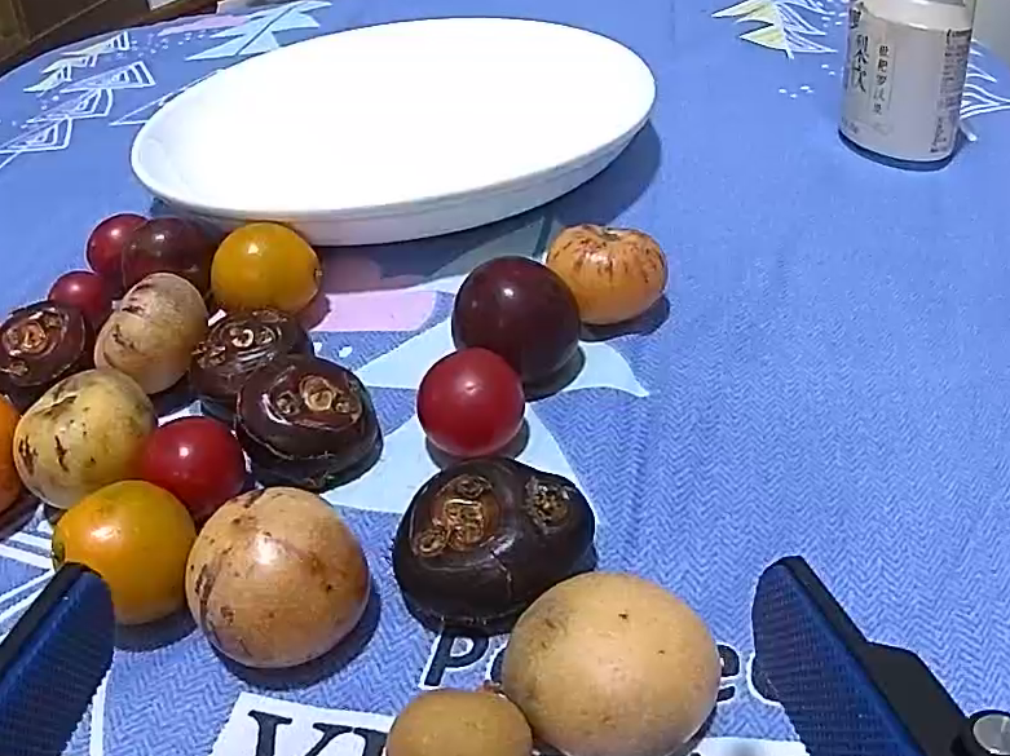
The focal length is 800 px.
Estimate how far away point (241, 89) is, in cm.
44.4
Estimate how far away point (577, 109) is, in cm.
39.7
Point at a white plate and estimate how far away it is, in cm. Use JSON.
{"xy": [442, 124], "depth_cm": 40.8}
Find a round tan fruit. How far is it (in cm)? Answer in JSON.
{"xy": [277, 573], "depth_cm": 16.4}
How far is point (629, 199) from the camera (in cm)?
33.6
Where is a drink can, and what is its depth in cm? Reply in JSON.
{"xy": [909, 25], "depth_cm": 29.9}
